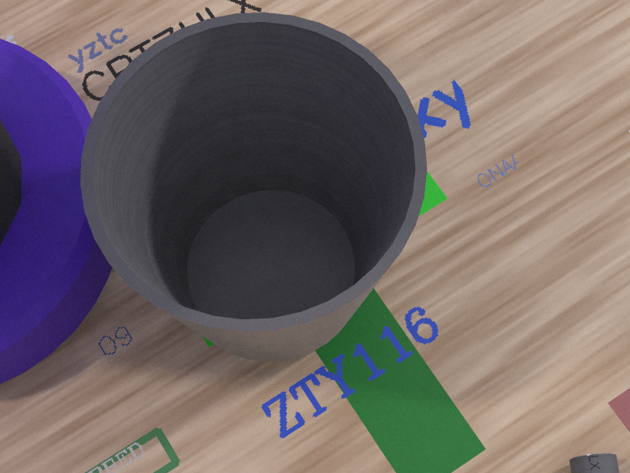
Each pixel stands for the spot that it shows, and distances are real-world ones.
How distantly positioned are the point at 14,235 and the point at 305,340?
98 millimetres

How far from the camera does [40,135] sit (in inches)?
13.03

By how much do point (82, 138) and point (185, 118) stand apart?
0.143ft

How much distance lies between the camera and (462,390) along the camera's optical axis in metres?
0.337

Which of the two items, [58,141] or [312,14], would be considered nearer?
[58,141]

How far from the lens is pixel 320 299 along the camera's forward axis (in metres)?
0.344

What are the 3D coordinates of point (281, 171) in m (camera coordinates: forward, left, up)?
(0.346, 0.011, 0.022)

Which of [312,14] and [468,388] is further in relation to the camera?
[312,14]

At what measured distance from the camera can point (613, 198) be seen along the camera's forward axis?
359mm

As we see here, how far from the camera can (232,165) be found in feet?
1.111

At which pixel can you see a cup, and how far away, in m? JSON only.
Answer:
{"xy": [254, 180], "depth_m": 0.350}

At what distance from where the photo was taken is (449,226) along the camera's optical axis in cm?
35.6

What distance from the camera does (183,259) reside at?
34.4 centimetres

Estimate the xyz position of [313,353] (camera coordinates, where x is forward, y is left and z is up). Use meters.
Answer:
(0.342, 0.001, -0.038)

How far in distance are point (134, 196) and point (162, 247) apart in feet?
0.095

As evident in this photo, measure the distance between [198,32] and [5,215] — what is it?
0.285 ft

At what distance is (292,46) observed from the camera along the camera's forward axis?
28.8 centimetres

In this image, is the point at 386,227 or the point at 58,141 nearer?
the point at 386,227
